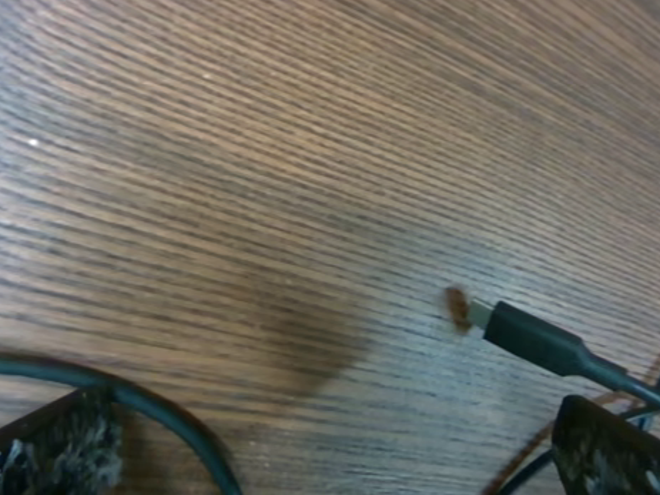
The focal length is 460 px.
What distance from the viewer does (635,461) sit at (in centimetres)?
7.0

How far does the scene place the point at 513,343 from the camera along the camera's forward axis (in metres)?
0.122

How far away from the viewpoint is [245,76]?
107 millimetres

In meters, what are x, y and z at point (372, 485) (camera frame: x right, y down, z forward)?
(0.012, 0.065, 0.124)

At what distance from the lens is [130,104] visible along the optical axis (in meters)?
0.099

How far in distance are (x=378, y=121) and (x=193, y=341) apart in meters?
0.071

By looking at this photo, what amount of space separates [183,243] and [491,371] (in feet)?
0.313

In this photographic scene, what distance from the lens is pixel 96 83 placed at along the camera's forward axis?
96 millimetres

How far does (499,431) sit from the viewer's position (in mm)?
139

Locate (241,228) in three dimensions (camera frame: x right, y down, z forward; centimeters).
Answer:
(-2.1, -0.4, 10.8)

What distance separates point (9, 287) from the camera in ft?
0.302

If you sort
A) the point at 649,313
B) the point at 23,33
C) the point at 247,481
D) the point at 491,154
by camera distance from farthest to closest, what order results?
the point at 649,313
the point at 491,154
the point at 247,481
the point at 23,33

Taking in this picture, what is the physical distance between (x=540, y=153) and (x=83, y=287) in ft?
0.424

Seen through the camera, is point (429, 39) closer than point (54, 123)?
No

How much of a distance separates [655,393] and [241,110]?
13.8cm

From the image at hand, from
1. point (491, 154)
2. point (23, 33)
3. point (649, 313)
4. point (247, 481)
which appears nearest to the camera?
point (23, 33)

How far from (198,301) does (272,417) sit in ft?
0.112

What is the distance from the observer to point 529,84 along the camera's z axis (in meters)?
0.137

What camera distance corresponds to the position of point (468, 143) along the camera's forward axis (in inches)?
5.12

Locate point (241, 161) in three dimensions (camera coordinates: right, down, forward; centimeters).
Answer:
(-2.0, -2.0, 10.7)

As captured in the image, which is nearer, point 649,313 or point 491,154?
point 491,154

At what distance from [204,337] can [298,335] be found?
2.3 centimetres

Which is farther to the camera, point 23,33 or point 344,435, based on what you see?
point 344,435
